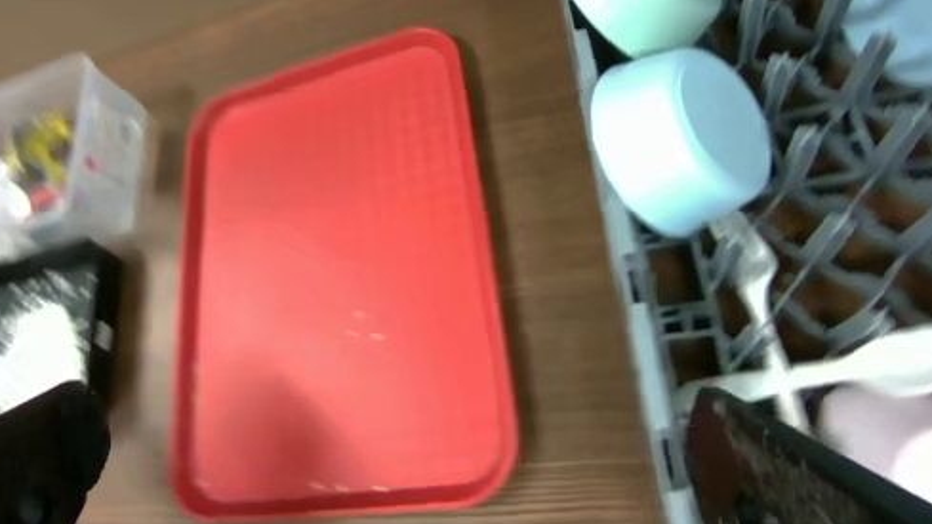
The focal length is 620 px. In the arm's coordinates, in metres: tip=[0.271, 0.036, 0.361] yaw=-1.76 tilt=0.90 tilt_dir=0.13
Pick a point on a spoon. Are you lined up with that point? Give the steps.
Spoon: at (873, 361)
Where the gripper would land if it went straight down: (596, 444)
Error right in the picture ≈ 0.147 m
Error up in the picture ≈ 0.038 m
Picture right, in the arm's axes = (cos(yaw), sin(yaw)) = (cos(-1.76), sin(-1.76)) = (-0.188, -0.982)
Picture up, in the arm's axes = (-sin(yaw), cos(yaw)) = (0.982, -0.188)
Move = error right × picture right + error up × picture up = 0.147 × (-0.188, -0.982) + 0.038 × (0.982, -0.188) = (0.010, -0.151) m
Target = tip + move = (0.271, 0.036) + (0.010, -0.151) = (0.281, -0.115) m
Length of the move = √(0.010² + (-0.151)²) = 0.151 m
Lined up (within 0.02 m)? 0.151 ≥ 0.02, so no
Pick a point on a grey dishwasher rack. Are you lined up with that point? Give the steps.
Grey dishwasher rack: at (624, 284)
Where the gripper would land if it went straight down: (596, 444)
Error right in the picture ≈ 0.032 m
Error up in the picture ≈ 0.086 m
Picture right, in the arm's axes = (cos(yaw), sin(yaw)) = (cos(-1.76), sin(-1.76)) = (-0.188, -0.982)
Picture up, in the arm's axes = (-sin(yaw), cos(yaw)) = (0.982, -0.188)
Move = error right × picture right + error up × picture up = 0.032 × (-0.188, -0.982) + 0.086 × (0.982, -0.188) = (0.078, -0.048) m
Target = tip + move = (0.271, 0.036) + (0.078, -0.048) = (0.349, -0.012) m
Length of the move = √(0.078² + (-0.048)²) = 0.092 m
Lined up (within 0.02 m)? 0.092 ≥ 0.02, so no
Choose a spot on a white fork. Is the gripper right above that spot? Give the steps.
White fork: at (755, 275)
Where the gripper would land if it went straight down: (596, 444)
Error right in the picture ≈ 0.107 m
Error up in the picture ≈ 0.094 m
Picture right, in the arm's axes = (cos(yaw), sin(yaw)) = (cos(-1.76), sin(-1.76)) = (-0.188, -0.982)
Picture up, in the arm's axes = (-sin(yaw), cos(yaw)) = (0.982, -0.188)
Move = error right × picture right + error up × picture up = 0.107 × (-0.188, -0.982) + 0.094 × (0.982, -0.188) = (0.072, -0.123) m
Target = tip + move = (0.271, 0.036) + (0.072, -0.123) = (0.343, -0.087) m
Length of the move = √(0.072² + (-0.123)²) = 0.143 m
Lined up (within 0.02 m)? 0.143 ≥ 0.02, so no
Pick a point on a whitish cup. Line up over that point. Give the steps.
Whitish cup: at (931, 456)
Where the gripper would land if it went straight down: (596, 444)
Error right in the picture ≈ 0.150 m
Error up in the picture ≈ -0.006 m
Picture right, in the arm's axes = (cos(yaw), sin(yaw)) = (cos(-1.76), sin(-1.76)) = (-0.188, -0.982)
Picture up, in the arm's axes = (-sin(yaw), cos(yaw)) = (0.982, -0.188)
Move = error right × picture right + error up × picture up = 0.150 × (-0.188, -0.982) + (-0.006) × (0.982, -0.188) = (-0.034, -0.146) m
Target = tip + move = (0.271, 0.036) + (-0.034, -0.146) = (0.237, -0.110) m
Length of the move = √((-0.034)² + (-0.146)²) = 0.150 m
Lined up to begin with (within 0.02 m)? 0.150 ≥ 0.02, so no
